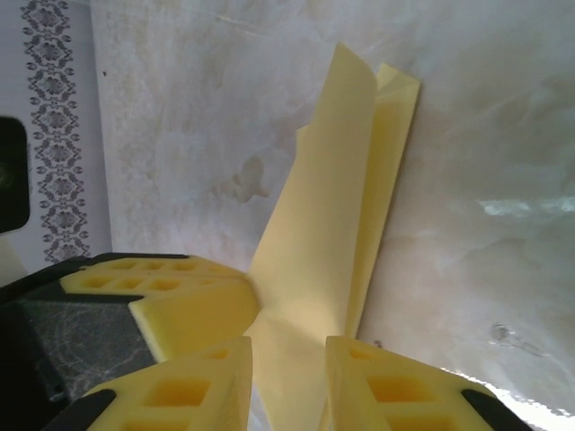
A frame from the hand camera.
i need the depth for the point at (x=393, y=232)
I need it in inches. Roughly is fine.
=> 5
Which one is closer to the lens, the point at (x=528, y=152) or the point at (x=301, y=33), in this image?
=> point at (x=528, y=152)
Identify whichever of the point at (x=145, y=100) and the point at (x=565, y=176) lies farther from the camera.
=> point at (x=145, y=100)
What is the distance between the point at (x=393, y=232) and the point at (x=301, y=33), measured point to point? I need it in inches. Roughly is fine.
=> 4
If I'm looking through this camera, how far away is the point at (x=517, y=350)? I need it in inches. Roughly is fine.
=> 4
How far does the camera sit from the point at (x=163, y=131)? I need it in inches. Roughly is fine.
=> 14
